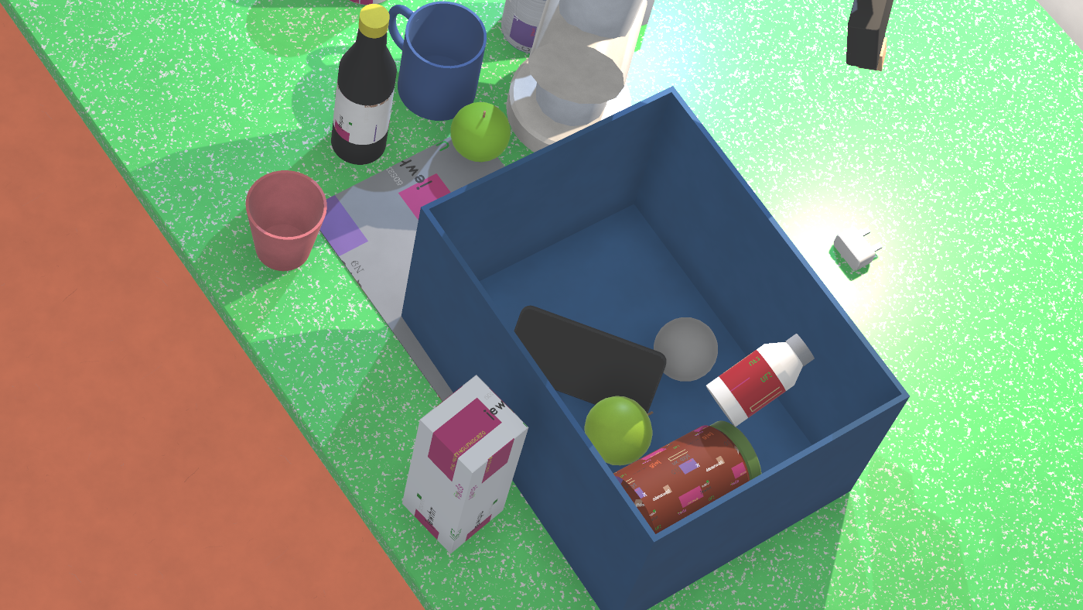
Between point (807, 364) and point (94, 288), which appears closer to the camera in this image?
point (807, 364)

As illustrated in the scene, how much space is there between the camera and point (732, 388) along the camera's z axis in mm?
2168

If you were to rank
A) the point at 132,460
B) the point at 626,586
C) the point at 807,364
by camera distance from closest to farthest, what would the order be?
the point at 626,586 < the point at 807,364 < the point at 132,460

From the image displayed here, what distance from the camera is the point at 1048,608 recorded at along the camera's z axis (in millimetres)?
2310

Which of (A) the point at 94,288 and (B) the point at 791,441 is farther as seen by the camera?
(A) the point at 94,288

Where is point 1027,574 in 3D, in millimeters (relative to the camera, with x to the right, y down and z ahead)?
(499, 277, 2325)

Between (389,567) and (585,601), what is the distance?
3.195ft

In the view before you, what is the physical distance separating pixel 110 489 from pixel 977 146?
1327 mm

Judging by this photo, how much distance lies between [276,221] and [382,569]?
2.987ft

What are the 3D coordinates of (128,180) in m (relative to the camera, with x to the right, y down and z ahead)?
(-0.440, -0.132, 2.417)

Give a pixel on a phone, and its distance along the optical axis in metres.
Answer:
(589,358), 2.324 metres

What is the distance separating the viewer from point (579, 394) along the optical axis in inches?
92.01

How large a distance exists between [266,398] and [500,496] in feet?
3.65

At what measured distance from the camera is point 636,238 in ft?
8.03

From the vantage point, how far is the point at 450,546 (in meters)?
2.23

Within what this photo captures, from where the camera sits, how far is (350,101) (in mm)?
2353

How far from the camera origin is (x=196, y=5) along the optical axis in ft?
8.27

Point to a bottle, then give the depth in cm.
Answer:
(760, 378), 216.7 cm

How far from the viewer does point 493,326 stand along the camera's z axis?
214.8 cm
